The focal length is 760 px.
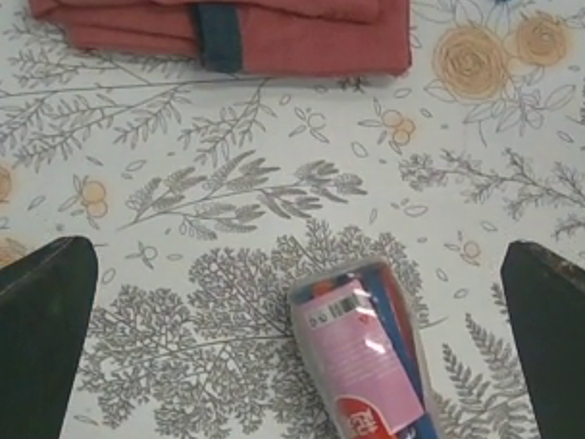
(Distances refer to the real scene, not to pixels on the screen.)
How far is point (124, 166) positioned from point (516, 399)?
0.21 meters

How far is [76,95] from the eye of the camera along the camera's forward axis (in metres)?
0.34

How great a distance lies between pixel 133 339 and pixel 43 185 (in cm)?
7.8

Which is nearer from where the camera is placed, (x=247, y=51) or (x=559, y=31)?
(x=247, y=51)

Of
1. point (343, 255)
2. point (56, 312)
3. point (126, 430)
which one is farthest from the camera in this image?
point (343, 255)

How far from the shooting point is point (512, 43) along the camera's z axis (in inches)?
14.72

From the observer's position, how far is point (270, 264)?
0.34 metres

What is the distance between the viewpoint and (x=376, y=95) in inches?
14.14

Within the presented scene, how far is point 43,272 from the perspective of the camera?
0.407ft

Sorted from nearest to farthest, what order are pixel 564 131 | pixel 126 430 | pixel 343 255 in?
pixel 126 430, pixel 343 255, pixel 564 131

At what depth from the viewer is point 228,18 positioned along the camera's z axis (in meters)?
0.32

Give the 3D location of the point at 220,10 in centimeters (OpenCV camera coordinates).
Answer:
(-3.1, -9.1, 32.2)

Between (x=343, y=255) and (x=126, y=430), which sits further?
(x=343, y=255)

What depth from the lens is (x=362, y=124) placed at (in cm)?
35.6

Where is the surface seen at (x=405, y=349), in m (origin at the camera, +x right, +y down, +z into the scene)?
(0.044, 0.051, 0.301)

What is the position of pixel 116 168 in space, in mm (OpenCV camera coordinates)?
(-78, -23, 337)

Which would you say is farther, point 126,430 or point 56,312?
point 126,430

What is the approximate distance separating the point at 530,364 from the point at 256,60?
0.740 feet

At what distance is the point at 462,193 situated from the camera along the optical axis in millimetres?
358

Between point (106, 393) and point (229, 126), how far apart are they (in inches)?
5.04

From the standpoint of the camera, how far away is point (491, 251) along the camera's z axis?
357mm

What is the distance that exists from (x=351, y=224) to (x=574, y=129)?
12.5cm

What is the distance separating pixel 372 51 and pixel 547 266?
0.23m
